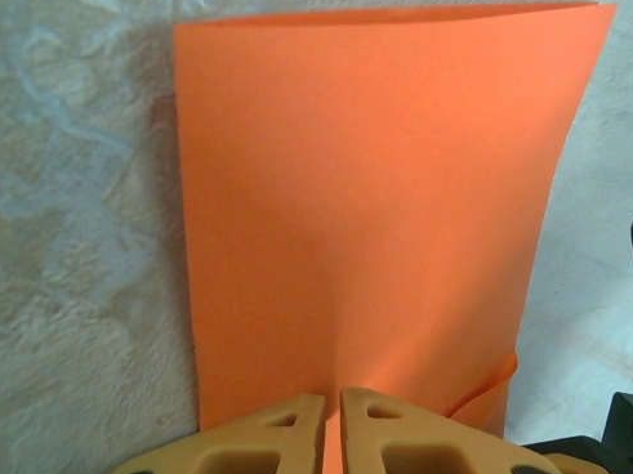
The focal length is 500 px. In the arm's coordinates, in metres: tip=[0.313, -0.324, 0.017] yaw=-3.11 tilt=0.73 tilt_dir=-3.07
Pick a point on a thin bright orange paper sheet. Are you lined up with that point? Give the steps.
Thin bright orange paper sheet: pixel (366, 179)
Going straight down, the gripper lands at: (324, 408)
Gap right in the image: about 0.007 m
Gap up in the image: about 0.044 m
Image right, in the arm's axes = (cos(yaw), sin(yaw)) = (cos(-3.11), sin(-3.11)) = (-1.000, -0.032)
Image up, in the arm's axes = (-sin(yaw), cos(yaw)) = (0.032, -1.000)
Move = gap right * image right + gap up * image up = 0.007 * (-1.000, -0.032) + 0.044 * (0.032, -1.000) = (-0.006, -0.044) m
New position = tip + move = (0.313, -0.324) + (-0.006, -0.044) = (0.307, -0.368) m
Distance to move = sqrt((-0.006)^2 + (-0.044)^2) = 0.044 m
Lined up (within 0.02 m)? 0.044 >= 0.02, so no
